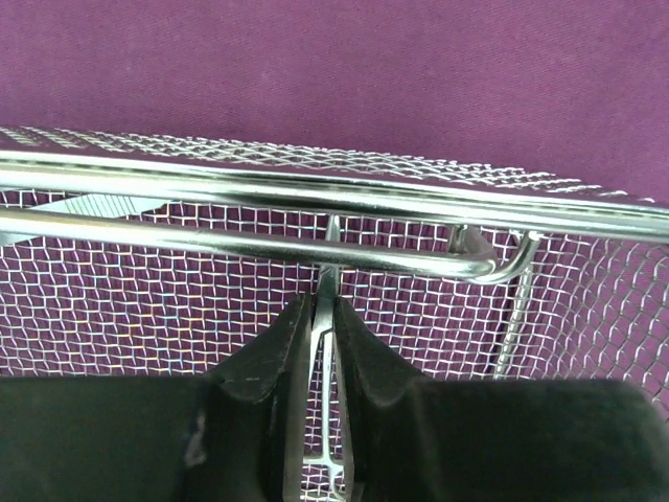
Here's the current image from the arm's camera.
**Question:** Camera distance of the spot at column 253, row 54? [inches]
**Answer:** approximately 4.8 inches

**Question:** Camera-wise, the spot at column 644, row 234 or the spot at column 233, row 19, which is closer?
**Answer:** the spot at column 644, row 234

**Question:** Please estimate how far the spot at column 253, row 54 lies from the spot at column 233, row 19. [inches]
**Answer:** approximately 0.4 inches

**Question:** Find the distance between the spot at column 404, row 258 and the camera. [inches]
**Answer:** approximately 3.0 inches

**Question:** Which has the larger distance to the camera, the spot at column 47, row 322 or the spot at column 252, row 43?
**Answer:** the spot at column 47, row 322

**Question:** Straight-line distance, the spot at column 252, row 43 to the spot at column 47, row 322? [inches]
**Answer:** approximately 5.2 inches

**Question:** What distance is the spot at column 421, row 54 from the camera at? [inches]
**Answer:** approximately 4.8 inches

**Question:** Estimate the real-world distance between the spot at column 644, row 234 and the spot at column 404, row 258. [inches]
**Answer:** approximately 1.7 inches

